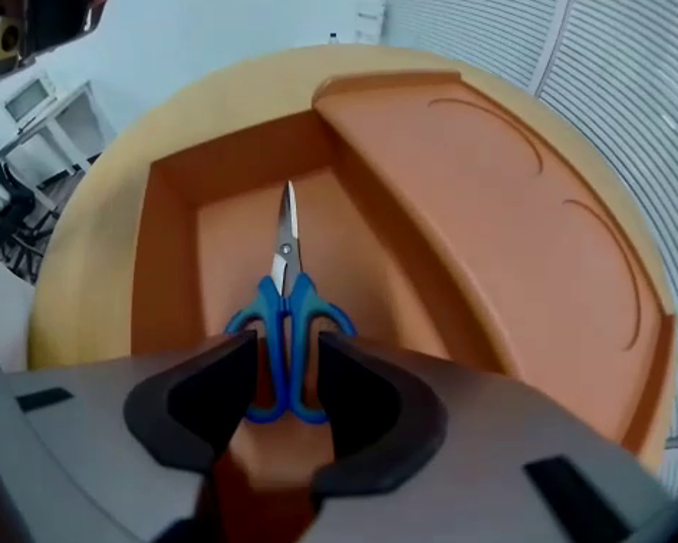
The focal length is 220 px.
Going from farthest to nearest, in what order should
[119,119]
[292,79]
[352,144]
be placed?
[119,119], [292,79], [352,144]

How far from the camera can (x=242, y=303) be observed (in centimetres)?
13.4

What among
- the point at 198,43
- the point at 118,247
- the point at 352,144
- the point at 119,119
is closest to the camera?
the point at 352,144

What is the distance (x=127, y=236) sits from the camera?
0.135 meters

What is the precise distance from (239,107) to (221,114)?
2.7 centimetres

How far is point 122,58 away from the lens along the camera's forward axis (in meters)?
0.532

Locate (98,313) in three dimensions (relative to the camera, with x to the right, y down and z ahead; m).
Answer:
(-0.180, 0.044, 0.108)

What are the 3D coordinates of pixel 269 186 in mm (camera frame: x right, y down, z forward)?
(-57, -71, 164)

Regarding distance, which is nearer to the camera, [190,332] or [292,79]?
[190,332]

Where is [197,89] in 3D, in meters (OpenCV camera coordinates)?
(-0.251, -0.330, 0.255)

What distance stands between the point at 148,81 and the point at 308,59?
1637 mm

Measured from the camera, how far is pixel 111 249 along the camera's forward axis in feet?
0.422

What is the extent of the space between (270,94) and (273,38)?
59.13 inches

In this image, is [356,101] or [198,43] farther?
[198,43]

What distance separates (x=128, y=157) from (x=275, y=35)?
5.286ft

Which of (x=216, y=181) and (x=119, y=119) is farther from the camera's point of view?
(x=119, y=119)

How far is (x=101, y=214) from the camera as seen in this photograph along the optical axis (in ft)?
0.459

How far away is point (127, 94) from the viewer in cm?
77.8

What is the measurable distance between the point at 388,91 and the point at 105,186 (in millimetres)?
325

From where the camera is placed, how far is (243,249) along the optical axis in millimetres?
148

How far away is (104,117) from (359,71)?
1890 mm

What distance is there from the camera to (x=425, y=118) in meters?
0.119

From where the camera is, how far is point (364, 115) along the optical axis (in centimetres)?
11.5
